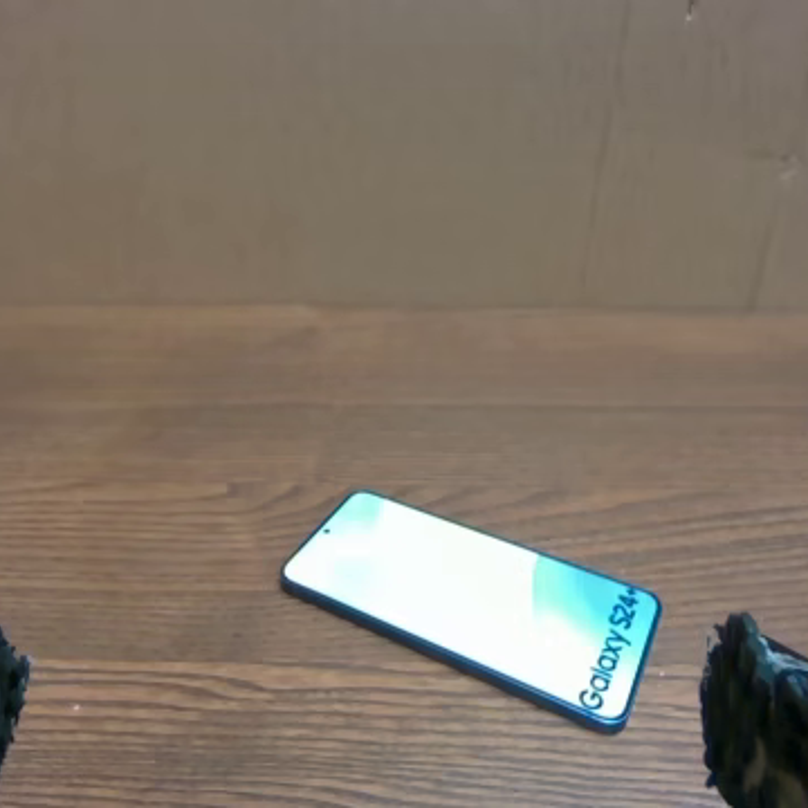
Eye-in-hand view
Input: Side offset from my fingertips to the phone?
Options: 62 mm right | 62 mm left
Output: 62 mm right
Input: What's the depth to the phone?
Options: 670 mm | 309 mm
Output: 309 mm
